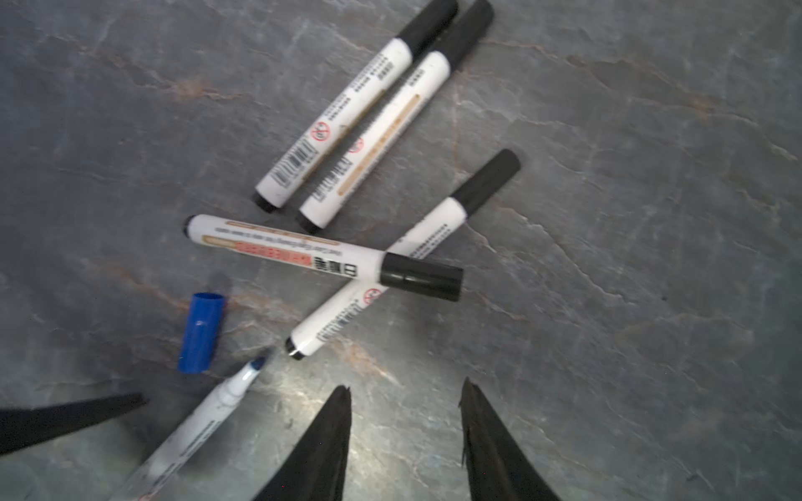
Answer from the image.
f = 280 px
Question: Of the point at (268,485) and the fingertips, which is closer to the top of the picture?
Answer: The fingertips.

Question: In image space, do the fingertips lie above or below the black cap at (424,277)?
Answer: Below.

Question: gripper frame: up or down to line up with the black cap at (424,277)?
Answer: up

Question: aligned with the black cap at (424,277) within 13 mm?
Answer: No.

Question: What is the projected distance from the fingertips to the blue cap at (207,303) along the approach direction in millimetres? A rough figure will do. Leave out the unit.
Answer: 49

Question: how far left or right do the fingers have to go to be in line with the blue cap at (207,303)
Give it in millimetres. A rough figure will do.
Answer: left 95

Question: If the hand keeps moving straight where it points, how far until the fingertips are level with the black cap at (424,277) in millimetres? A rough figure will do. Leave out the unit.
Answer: 34

